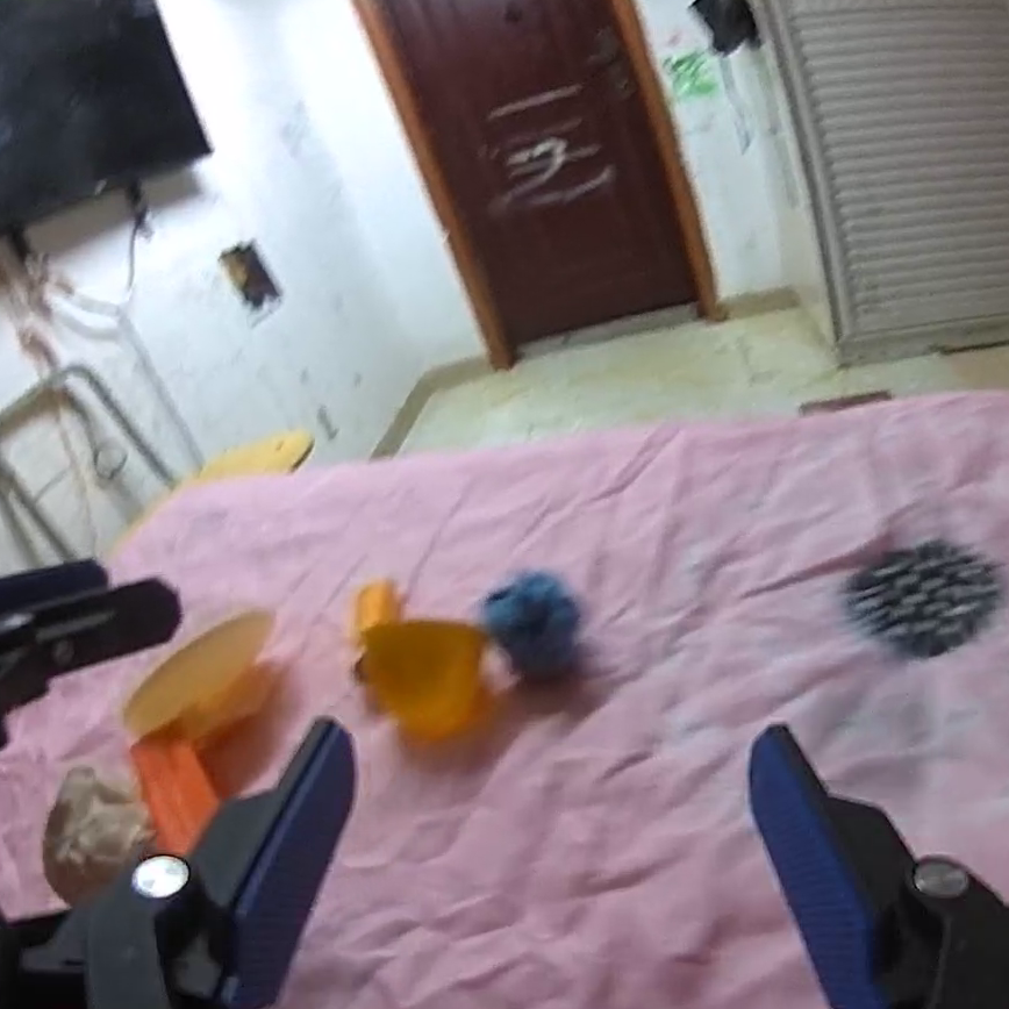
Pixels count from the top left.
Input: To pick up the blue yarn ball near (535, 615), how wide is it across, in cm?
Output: About 2.7 cm
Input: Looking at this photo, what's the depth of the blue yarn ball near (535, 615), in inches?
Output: About 8.7 in
